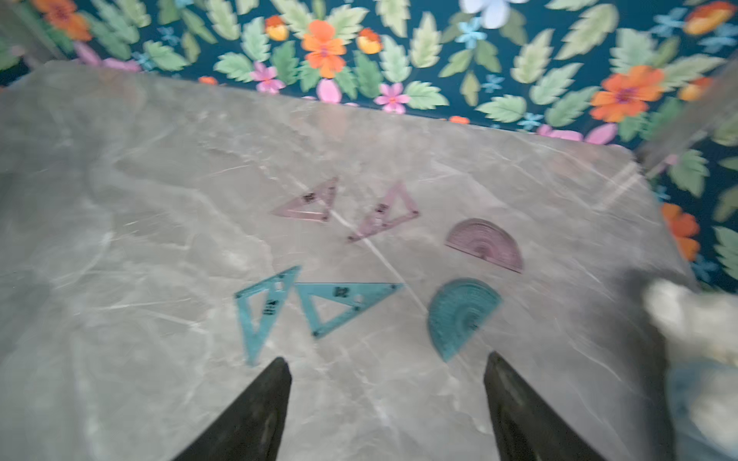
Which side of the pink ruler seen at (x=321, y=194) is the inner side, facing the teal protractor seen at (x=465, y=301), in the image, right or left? Right.
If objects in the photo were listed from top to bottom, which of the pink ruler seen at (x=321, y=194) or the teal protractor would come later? The teal protractor.
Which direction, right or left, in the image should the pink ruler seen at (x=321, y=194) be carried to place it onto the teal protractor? Right.
